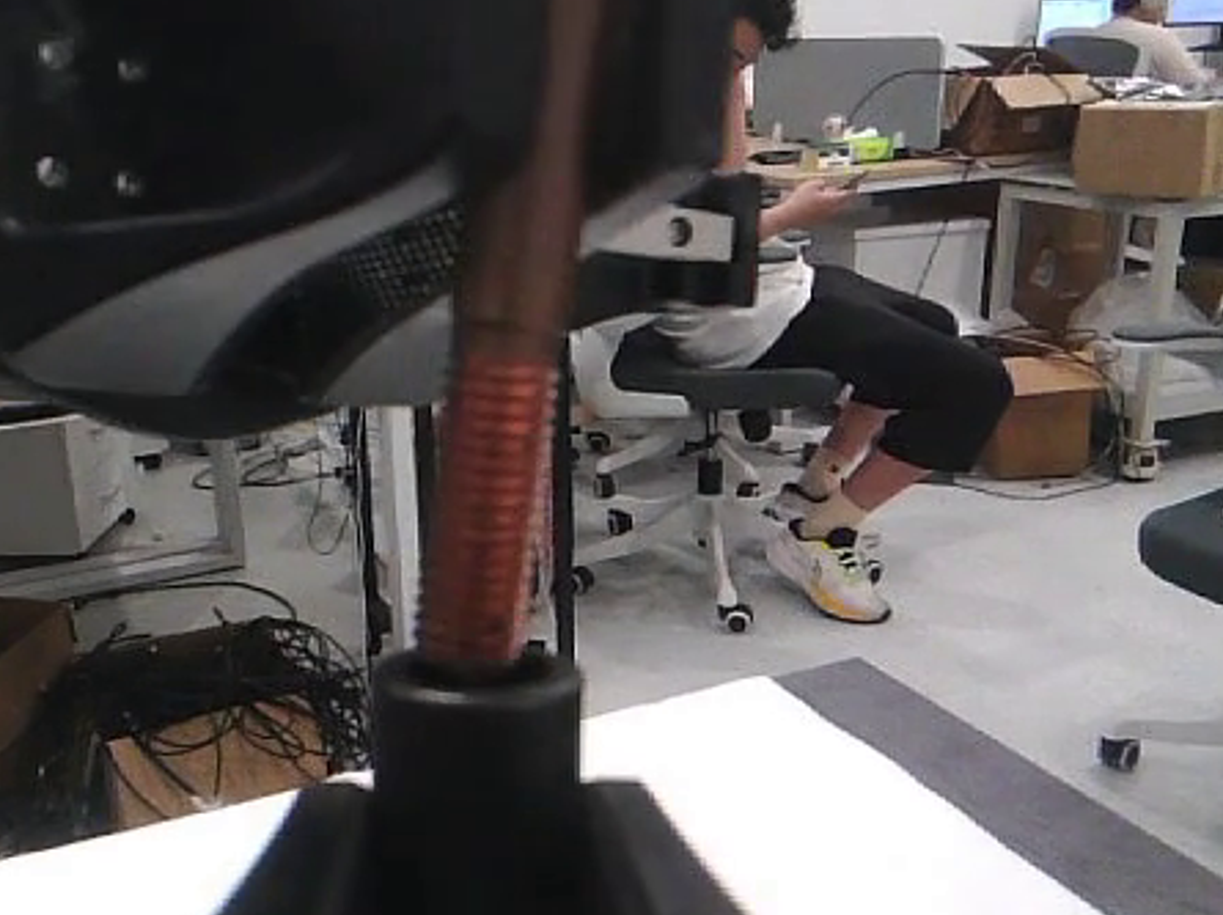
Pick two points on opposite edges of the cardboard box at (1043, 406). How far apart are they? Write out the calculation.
Physical size ≈ 31.5 cm
Endpoints: (1035, 475), (1049, 358)
Size in pixels = √((1049 - 1035)² + (475 - 358)²) = 118 px
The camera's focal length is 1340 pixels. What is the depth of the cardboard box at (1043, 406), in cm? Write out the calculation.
Distance = focal length × physical size / size in pixels = 1340 × 31.5 / 118 = 357.7 cm
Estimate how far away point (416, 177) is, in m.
0.110
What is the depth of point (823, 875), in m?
0.674
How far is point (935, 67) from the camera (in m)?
3.654
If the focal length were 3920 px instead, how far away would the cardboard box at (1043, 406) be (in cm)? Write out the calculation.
Distance = focal length × physical size / size in pixels = 3920 × 31.5 / 118 = 1046.4 cm
